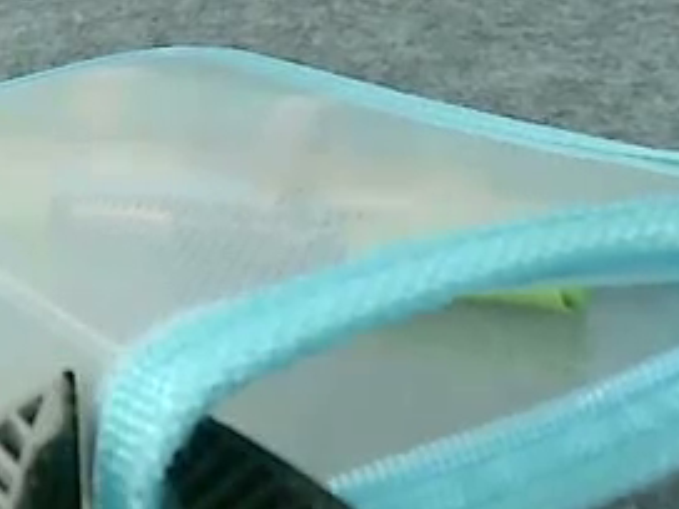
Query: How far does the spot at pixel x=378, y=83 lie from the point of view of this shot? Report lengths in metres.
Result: 0.325 metres.
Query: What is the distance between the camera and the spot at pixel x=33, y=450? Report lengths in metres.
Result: 0.112 metres.
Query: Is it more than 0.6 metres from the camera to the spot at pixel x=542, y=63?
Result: No.
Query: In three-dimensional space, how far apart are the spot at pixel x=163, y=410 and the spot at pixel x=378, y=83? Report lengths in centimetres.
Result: 22.1 centimetres.
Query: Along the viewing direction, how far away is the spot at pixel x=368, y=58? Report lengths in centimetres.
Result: 33.3 centimetres.
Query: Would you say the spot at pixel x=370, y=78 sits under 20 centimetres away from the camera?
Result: No.
